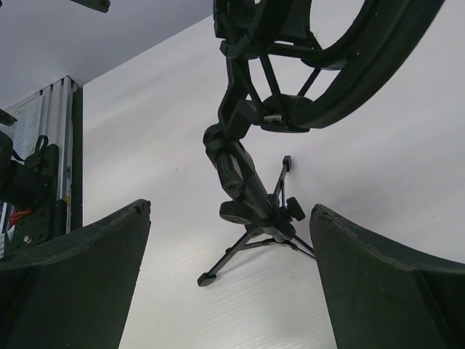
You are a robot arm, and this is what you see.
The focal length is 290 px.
Which way, and how far, should the hand shift sideways to be centered on the tripod?
A: 3.1 cm left B: 3.1 cm right
B: 3.1 cm right
How far away does the tripod sit from the point where this was shot?
A: 38.2 cm B: 64.5 cm C: 22.6 cm D: 13.4 cm
C: 22.6 cm
